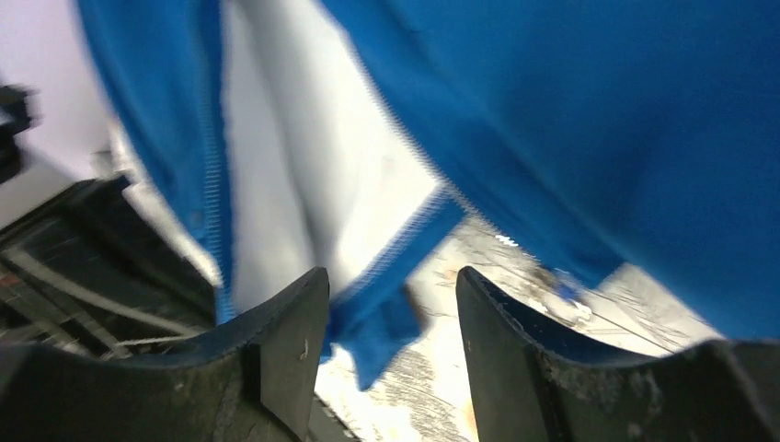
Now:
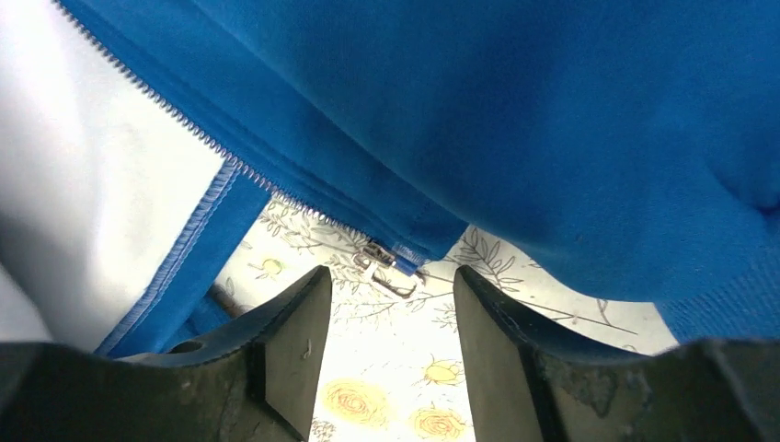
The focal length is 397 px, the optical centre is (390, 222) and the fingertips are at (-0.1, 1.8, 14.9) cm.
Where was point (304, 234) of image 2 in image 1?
[485, 254]
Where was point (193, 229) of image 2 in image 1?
[410, 234]
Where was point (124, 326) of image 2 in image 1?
[345, 296]
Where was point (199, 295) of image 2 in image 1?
[394, 286]
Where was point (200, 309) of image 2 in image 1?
[396, 299]
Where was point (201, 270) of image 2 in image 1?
[404, 266]
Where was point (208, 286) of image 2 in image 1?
[400, 282]
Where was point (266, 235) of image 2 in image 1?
[452, 249]
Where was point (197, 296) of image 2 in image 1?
[392, 287]
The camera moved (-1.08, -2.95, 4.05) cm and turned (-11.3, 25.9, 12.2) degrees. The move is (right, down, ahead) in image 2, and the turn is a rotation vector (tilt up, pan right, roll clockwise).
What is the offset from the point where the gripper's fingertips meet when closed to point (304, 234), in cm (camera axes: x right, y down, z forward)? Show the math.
Match in image 1: (485, 254)
Lens distortion: small
Corrected for the turn = (485, 254) rotated by (11.3, -25.9, -12.2) degrees = (299, 173)
Parallax in y = 173 - 234 = -61 px
Pixels from centre = 173 - 222 = -49 px
Depth = (focal length * move down - pixels from centre * move ahead) / parallax = (397 * (-2.95) - (-49) * 4.05) / (-61) = (-1171.15 - (-198.45)) / (-61) = -972.7 / (-61) = 15.9 cm
Right of the camera = (x - centre x) * depth / focal length = (304 - 390) * 15.9 / 397 = -3.4 cm
Down from the camera = (y - centre y) * depth / focal length = (234 - 222) * 15.9 / 397 = 0.5 cm
From the fingertips = (right, down, depth) - fingertips = (-3.4, 0.5, 15.9) - (-0.1, 1.8, 14.9) = (-3.3, -1.3, 1.0) cm
If I closed now, would that point be between the fingertips? no
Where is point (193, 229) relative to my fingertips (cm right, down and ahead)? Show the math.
Match in image 1: (410, 234)
Lens distortion: small
Corrected for the turn = (410, 234) rotated by (11.3, -25.9, -12.2) degrees = (214, 168)
Parallax in y = 168 - 229 = -61 px
Pixels from centre = 168 - 222 = -54 px
Depth = (focal length * move down - pixels from centre * move ahead) / parallax = (397 * (-2.95) - (-54) * 4.05) / (-61) = (-1171.15 - (-218.7)) / (-61) = -952.45 / (-61) = 15.6 cm
Right of the camera = (x - centre x) * depth / focal length = (193 - 390) * 15.6 / 397 = -7.7 cm
Down from the camera = (y - centre y) * depth / focal length = (229 - 222) * 15.6 / 397 = 0.3 cm
From the fingertips = (right, down, depth) - fingertips = (-7.7, 0.3, 15.6) - (-0.1, 1.8, 14.9) = (-7.6, -1.5, 0.7) cm
If I closed now, would that point be between the fingertips? no
